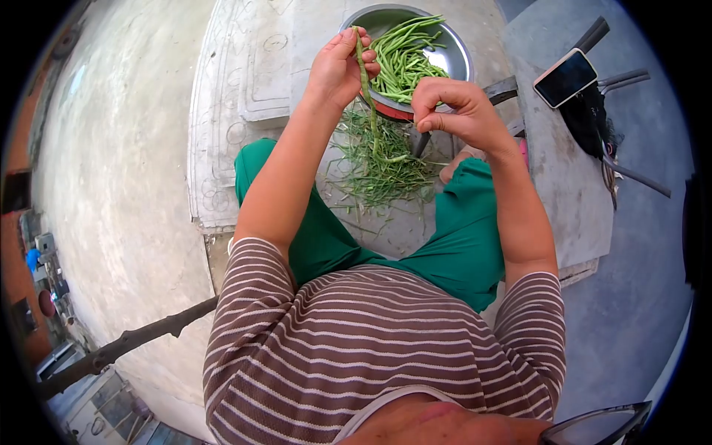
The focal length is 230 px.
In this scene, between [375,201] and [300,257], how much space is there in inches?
19.62

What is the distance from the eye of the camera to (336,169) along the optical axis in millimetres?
839

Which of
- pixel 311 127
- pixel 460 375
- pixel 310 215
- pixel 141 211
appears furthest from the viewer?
pixel 141 211

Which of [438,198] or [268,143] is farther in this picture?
[438,198]

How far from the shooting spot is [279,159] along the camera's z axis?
27.3cm

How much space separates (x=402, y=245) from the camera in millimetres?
885

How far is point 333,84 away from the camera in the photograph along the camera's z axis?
234 millimetres

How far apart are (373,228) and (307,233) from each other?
477 mm

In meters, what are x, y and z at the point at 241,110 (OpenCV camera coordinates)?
(-0.525, -0.580, 0.889)

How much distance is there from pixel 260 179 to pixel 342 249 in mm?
239

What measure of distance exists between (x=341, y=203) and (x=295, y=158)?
58.3cm

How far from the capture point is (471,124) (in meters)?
0.195

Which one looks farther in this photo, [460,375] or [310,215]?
[310,215]

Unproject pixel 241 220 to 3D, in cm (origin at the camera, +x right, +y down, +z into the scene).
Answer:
(-15.9, -1.6, 30.5)

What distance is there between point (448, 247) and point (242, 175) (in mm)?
398

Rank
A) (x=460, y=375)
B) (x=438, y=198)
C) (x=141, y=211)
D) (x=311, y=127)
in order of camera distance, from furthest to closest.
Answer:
(x=141, y=211) > (x=438, y=198) > (x=311, y=127) > (x=460, y=375)

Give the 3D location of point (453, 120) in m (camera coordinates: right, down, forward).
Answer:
(0.106, -0.116, 0.200)

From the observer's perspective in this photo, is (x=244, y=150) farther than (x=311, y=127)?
Yes

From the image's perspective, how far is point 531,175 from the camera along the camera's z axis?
1.162 feet

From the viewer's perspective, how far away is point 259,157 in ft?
1.047

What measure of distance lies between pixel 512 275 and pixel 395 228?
593mm

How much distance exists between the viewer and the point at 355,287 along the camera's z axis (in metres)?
0.303

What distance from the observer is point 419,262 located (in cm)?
47.3
